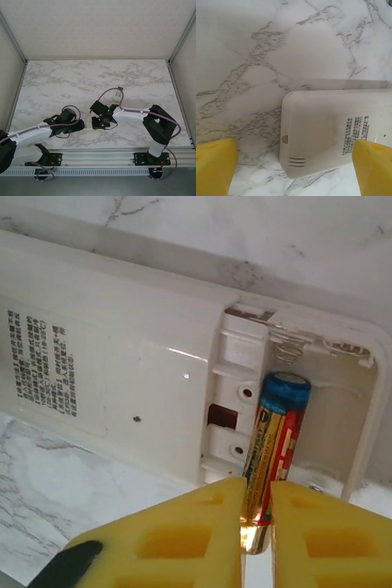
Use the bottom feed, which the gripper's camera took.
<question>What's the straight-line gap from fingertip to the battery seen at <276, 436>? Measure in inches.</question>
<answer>approx. 0.6 in</answer>
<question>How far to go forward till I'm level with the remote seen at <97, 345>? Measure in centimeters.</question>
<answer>approx. 1.8 cm</answer>
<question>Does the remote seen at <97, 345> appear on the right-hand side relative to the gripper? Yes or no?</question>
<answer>no</answer>
